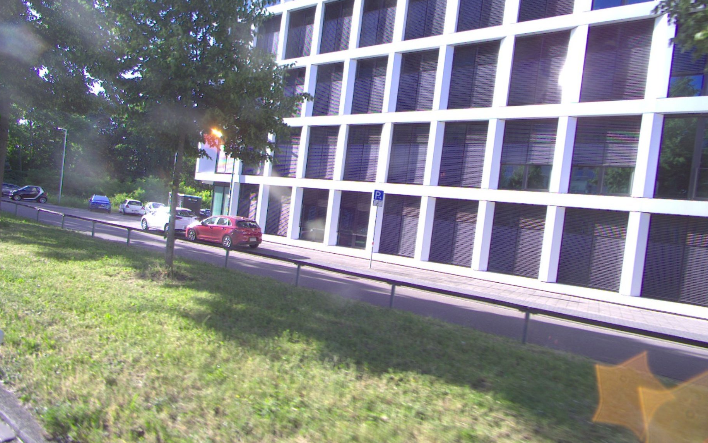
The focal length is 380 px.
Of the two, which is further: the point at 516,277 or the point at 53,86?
the point at 516,277

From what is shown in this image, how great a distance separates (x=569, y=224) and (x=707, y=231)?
13.4ft

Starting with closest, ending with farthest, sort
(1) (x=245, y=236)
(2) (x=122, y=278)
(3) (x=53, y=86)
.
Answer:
(2) (x=122, y=278) → (3) (x=53, y=86) → (1) (x=245, y=236)

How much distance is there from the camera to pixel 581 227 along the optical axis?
575 inches

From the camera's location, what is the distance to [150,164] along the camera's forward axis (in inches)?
3072

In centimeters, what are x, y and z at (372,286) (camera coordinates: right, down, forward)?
(59, 200, 1205)

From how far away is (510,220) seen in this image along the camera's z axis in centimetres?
1599

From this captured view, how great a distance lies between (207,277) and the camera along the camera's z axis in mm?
8640

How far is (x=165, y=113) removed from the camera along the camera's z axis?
704cm

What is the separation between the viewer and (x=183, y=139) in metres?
7.56

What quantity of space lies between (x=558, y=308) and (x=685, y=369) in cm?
536

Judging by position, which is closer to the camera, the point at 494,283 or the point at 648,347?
the point at 648,347

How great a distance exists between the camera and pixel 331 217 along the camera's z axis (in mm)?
20686

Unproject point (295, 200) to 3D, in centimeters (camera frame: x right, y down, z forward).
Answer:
(-339, -116, 2215)

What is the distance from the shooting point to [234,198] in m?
25.1

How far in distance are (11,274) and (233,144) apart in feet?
14.9

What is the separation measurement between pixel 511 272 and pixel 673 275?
5308mm

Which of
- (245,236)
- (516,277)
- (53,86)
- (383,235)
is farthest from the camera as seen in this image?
(383,235)

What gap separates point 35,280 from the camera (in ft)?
20.8

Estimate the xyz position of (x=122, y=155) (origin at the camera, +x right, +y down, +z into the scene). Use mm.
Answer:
(-45236, -12450, 76225)

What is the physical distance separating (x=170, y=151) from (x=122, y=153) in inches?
3179

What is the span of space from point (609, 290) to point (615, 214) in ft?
8.97

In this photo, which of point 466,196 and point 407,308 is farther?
point 466,196
